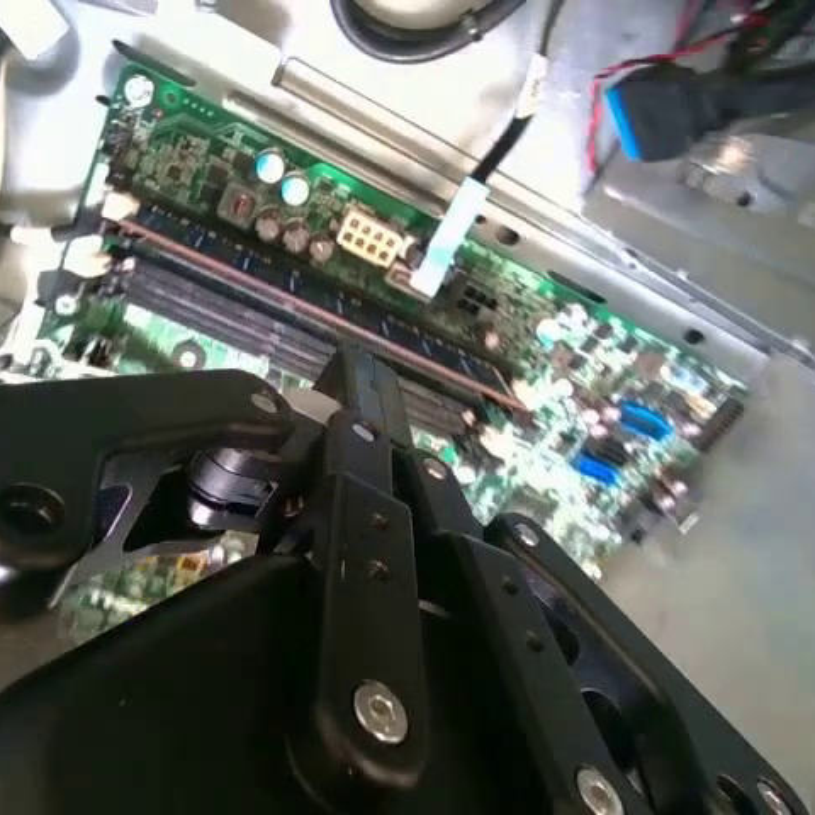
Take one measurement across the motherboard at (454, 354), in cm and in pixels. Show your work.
Real span ≈ 23.5 cm
Opposite edges: (96, 227), (711, 446)
Span in the image = √((711 - 96)² + (446 - 227)²) = 653 px
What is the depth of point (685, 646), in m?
0.239
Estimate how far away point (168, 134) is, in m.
0.202
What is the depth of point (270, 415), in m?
0.111
